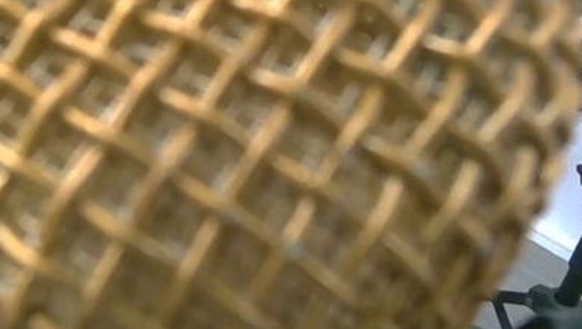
**Question:** Compute the depth of pixel column 291, row 250 in camera coordinates.
[A] 1.4 inches
[B] 3.2 inches
[C] 2.1 inches
[D] 4.8 inches
**Answer:** [A] 1.4 inches

**Question:** Check if pixel column 543, row 229 is closer to camera than pixel column 21, row 287.
[A] No
[B] Yes
**Answer:** [A] No

**Question:** Camera distance of pixel column 87, row 225?
[A] 1.3 inches
[B] 4.7 inches
[C] 3.1 inches
[D] 2.0 inches
**Answer:** [A] 1.3 inches

**Question:** Along the viewing direction, how far away is pixel column 261, row 196?
[A] 3.3 inches
[B] 1.4 inches
[C] 2.1 inches
**Answer:** [B] 1.4 inches

